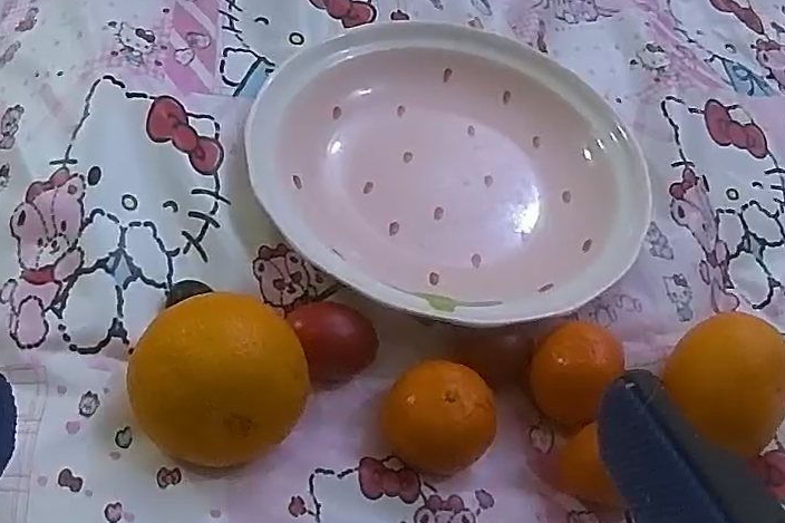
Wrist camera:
true width of the orange located at (216, 375) = 6.1 cm
